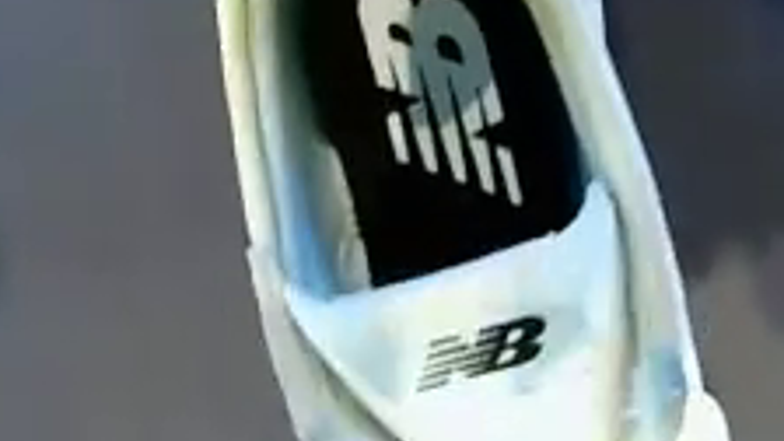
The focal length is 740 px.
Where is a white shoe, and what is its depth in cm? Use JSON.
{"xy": [365, 134], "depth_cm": 18.4}
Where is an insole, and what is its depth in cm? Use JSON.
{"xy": [435, 99], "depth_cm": 17.8}
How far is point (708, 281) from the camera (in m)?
0.222
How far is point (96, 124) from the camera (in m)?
0.234
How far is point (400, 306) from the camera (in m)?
0.134
